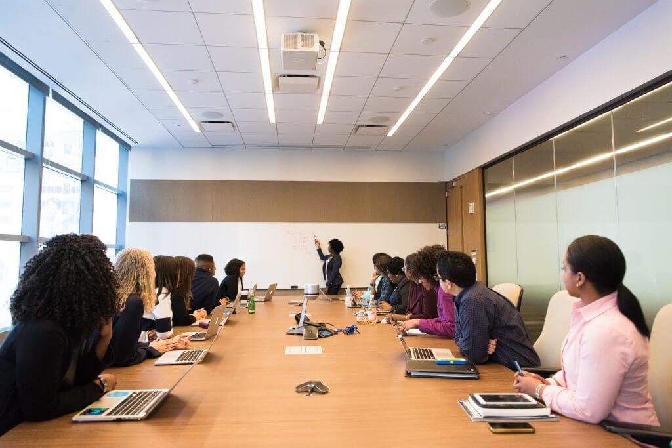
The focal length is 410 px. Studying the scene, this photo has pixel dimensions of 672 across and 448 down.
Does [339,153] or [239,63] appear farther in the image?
[339,153]

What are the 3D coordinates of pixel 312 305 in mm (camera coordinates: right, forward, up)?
(-284, 4832, -973)

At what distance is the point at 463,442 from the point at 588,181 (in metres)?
3.80

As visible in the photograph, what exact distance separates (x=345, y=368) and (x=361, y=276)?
5683mm

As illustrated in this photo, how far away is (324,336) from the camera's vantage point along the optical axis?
295 centimetres

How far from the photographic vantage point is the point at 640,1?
10.7 ft

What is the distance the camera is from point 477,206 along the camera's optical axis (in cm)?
662

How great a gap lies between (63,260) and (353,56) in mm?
3440

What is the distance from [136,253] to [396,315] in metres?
2.29

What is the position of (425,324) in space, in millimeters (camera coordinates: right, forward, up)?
(654, 2977, -734)

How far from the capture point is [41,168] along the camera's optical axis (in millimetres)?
4812

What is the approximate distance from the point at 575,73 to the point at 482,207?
2.64m

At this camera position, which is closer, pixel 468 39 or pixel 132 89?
pixel 468 39

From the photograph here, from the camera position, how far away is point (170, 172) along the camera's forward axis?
766 cm

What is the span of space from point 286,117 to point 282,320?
3.33 meters

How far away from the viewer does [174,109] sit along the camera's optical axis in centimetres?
568

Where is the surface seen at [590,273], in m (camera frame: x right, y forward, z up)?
(0.99, 1.59, -0.19)

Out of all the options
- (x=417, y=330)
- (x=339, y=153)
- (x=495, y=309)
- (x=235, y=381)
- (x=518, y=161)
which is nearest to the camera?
(x=235, y=381)

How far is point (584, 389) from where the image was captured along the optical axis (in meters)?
1.45

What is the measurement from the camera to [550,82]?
466 cm

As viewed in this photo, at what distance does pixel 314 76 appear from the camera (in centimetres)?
461

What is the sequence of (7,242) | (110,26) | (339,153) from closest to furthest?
(110,26) < (7,242) < (339,153)
